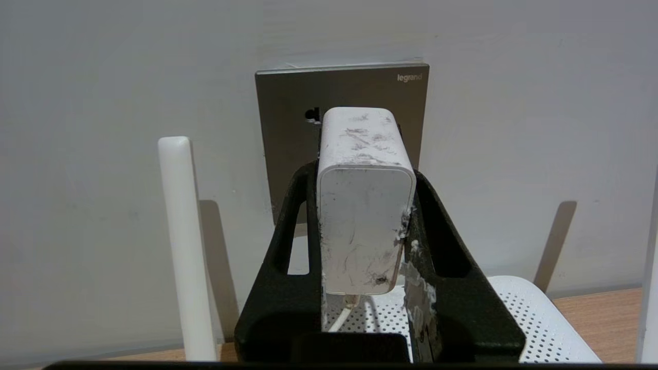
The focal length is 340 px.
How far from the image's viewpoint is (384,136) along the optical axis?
111 mm

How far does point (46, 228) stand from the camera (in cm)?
18.6

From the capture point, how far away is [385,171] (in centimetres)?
9.7

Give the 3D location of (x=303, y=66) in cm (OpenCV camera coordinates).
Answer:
(-1.3, -6.0, 16.2)

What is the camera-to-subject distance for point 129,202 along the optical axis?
185mm

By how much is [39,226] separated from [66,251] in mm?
19

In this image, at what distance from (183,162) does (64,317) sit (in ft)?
0.543

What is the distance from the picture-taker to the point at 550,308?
0.709 feet

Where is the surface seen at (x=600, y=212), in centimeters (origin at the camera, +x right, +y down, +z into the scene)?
(19.1, 1.6, 23.4)

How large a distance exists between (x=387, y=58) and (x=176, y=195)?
0.118 m

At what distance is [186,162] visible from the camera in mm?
142

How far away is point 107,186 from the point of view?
0.179 metres

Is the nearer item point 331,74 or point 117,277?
point 331,74

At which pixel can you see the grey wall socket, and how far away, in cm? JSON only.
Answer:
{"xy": [288, 113], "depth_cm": 16.3}

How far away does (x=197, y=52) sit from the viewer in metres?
0.153

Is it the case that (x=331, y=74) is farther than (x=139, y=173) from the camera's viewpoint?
No

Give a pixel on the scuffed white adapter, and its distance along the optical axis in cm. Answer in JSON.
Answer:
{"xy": [365, 205], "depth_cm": 10.3}

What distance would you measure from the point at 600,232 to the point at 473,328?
0.805ft
